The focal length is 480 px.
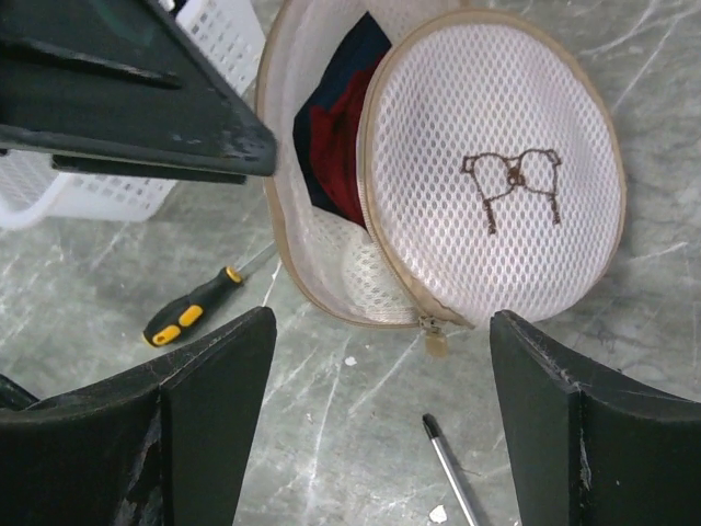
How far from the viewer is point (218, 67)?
0.378m

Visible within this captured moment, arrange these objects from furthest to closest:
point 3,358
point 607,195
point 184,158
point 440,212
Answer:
point 3,358, point 607,195, point 440,212, point 184,158

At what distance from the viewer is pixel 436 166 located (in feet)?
0.691

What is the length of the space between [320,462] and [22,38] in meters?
0.269

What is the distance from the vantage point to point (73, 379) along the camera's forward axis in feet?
1.411

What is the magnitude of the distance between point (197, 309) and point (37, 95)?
254 millimetres

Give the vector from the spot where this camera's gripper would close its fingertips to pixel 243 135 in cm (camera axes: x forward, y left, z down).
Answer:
(0.4, 4.3, -5.8)

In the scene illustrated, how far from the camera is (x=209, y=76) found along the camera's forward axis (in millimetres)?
147

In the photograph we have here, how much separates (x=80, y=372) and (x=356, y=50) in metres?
0.363

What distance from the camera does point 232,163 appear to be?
152 millimetres

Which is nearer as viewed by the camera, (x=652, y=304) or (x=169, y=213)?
(x=652, y=304)

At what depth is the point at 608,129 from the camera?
24.8 centimetres

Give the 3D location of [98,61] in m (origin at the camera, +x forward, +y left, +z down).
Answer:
(0.132, 0.066, -0.053)

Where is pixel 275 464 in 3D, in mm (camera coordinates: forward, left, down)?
(325, 49, 134)

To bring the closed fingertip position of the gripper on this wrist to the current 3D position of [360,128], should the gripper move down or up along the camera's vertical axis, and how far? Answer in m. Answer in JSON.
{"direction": "up", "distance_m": 0.073}

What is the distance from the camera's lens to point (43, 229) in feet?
1.662

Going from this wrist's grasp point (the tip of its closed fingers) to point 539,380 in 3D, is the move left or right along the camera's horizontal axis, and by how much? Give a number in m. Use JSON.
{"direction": "right", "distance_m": 0.028}

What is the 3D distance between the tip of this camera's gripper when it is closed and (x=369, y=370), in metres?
0.172

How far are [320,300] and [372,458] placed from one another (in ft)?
0.452

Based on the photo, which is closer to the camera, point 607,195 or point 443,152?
point 443,152

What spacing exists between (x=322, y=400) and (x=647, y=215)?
234 millimetres

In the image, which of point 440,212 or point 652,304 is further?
point 652,304

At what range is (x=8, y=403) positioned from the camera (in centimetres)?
44.8

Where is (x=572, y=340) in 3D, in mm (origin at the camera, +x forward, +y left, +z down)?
(262, -128, 45)

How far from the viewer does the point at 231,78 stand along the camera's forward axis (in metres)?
0.399

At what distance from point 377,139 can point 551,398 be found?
0.138 metres

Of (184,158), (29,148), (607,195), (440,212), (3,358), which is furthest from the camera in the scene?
(3,358)
